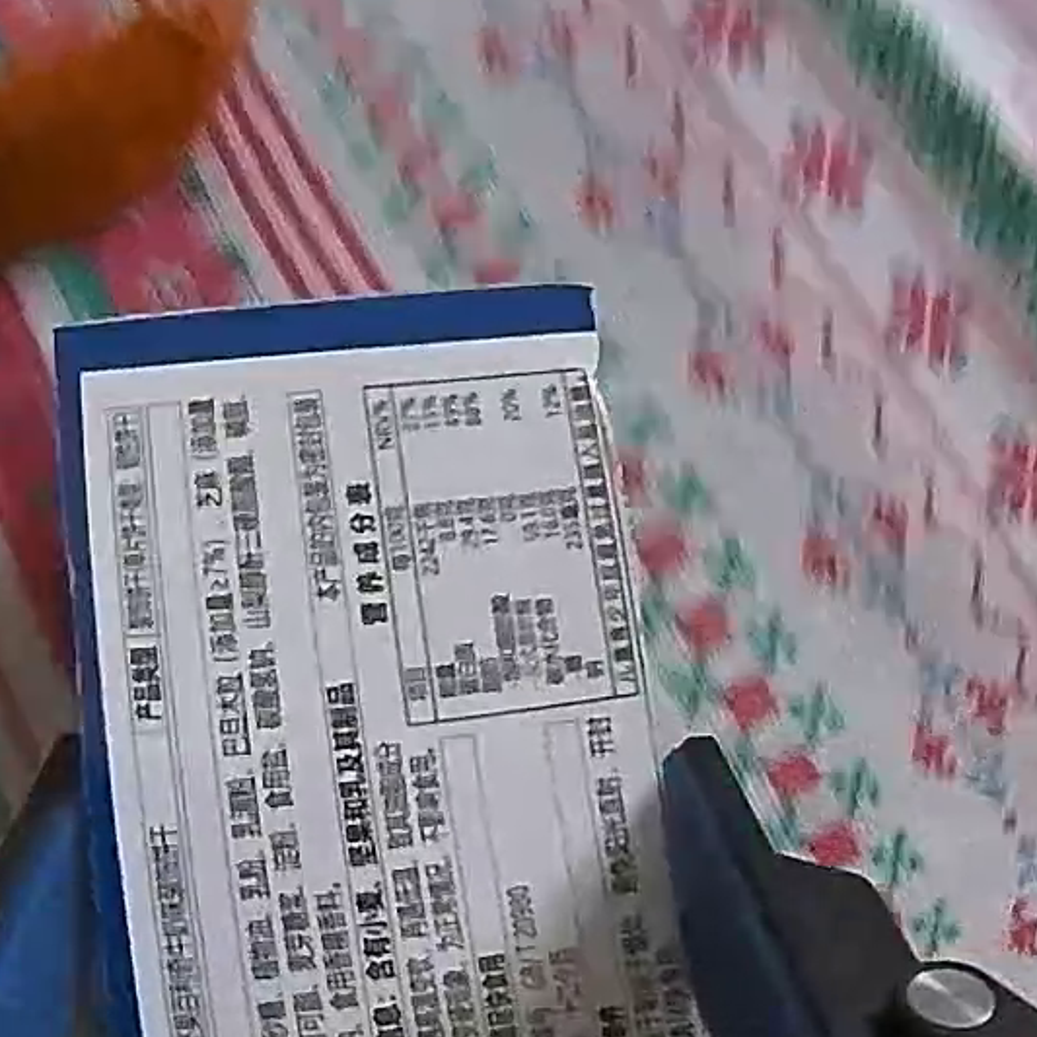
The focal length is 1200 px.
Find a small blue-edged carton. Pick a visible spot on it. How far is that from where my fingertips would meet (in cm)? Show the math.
Where the fingertips would meet: pixel (406, 803), depth ~ 12.9 cm
Small blue-edged carton: pixel (378, 740), depth ~ 11.3 cm
Forward = object depth - fingertip depth = 11.3 - 12.9 = -1.6 cm
Right of the fingertips ~ -0.3 cm
Down from the fingertips ~ -1.1 cm
Distance = sqrt(forward**2 + right**2 + down**2) = sqrt((-1.6)**2 + (-0.3)**2 + (-1.1)**2) = 2.0 cm
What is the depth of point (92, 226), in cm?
16.1
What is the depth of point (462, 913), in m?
0.110
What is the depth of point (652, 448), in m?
0.162
